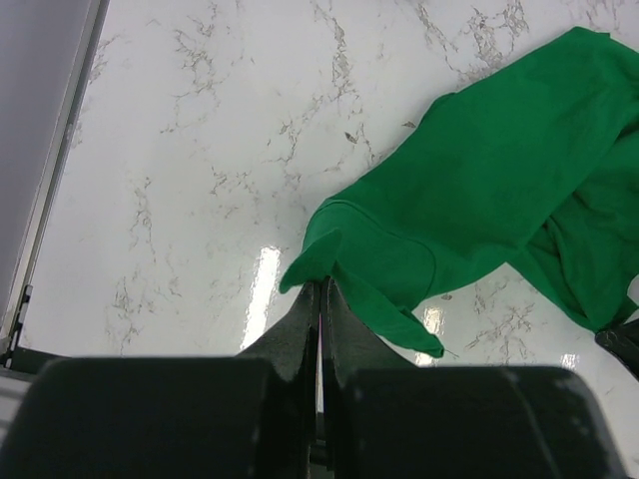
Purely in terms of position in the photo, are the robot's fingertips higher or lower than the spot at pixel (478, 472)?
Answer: higher
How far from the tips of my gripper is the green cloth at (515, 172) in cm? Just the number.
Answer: 31.5
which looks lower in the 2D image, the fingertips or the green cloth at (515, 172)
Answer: the fingertips
